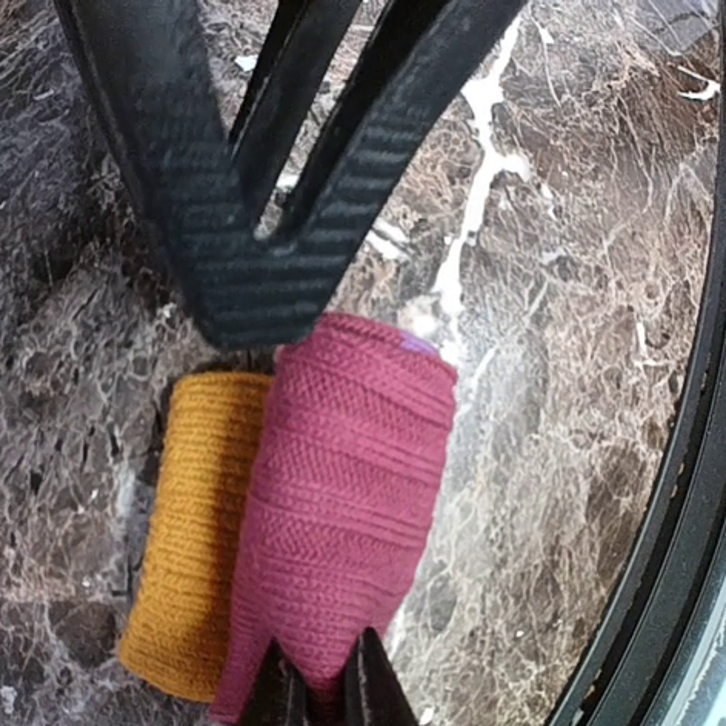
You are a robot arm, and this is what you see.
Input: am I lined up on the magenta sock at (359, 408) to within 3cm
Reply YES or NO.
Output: NO
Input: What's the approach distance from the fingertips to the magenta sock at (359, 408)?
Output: 1.4cm
